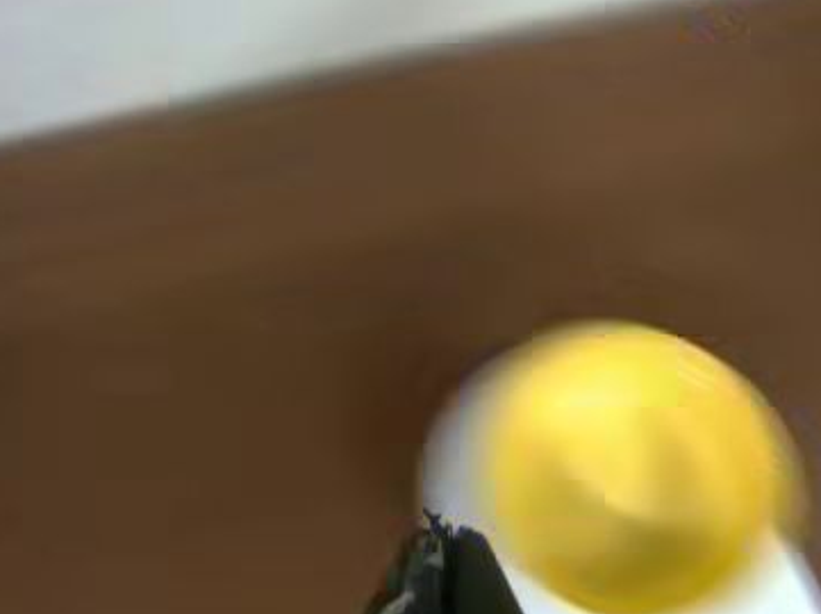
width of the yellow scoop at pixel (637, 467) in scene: 121 millimetres
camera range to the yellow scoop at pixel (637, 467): 331 millimetres
